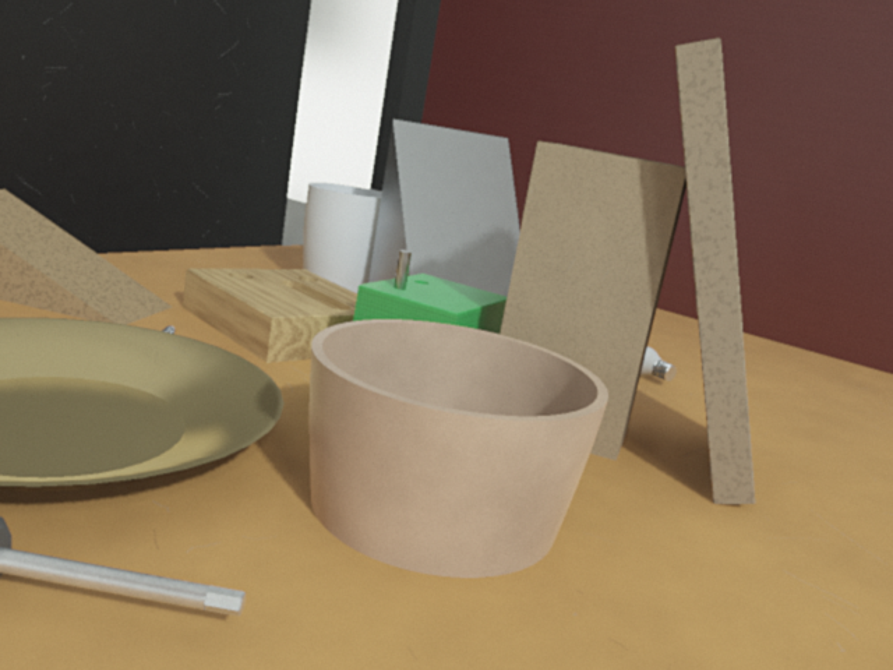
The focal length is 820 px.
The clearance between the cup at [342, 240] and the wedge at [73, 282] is 13.2cm.
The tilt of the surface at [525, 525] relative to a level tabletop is 82°.
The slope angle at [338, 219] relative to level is 88°.
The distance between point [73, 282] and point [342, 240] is 20.3cm.
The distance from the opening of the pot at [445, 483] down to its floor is 6.0cm.
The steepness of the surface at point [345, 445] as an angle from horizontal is 83°.
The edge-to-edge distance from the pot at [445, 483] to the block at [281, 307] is 12.4cm.
